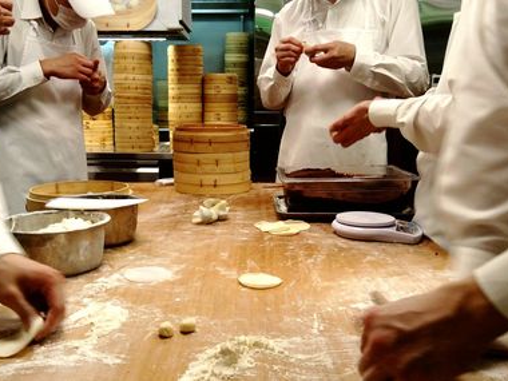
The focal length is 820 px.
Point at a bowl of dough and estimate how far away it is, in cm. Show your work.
Location: (62, 238)
Edges: (7, 225), (102, 245)
Span in the image = sqrt((102 - 7)**2 + (245 - 225)**2) = 97 px
Real span ~ 23.0 cm
Distance from the camera = focal length * real span / span in the image = 820 * 23.0 / 97 = 194.4 cm
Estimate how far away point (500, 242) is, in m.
1.655
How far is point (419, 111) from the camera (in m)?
2.168
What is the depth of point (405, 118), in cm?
220.0
